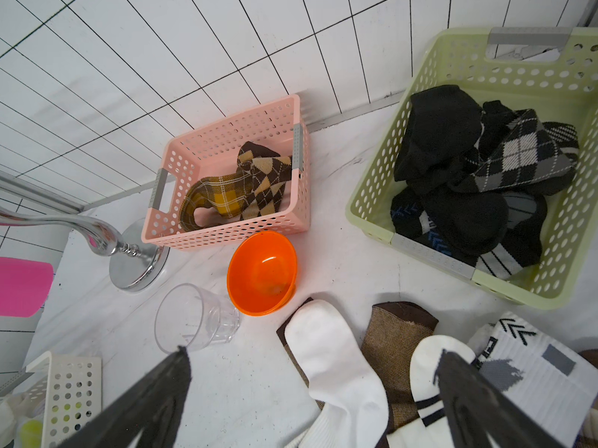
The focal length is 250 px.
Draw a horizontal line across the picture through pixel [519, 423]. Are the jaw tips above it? yes
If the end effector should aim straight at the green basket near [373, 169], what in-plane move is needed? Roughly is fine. 7 cm right, 0 cm up
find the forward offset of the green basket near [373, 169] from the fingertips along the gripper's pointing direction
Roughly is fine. ~25 cm
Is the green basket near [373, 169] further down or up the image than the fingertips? up
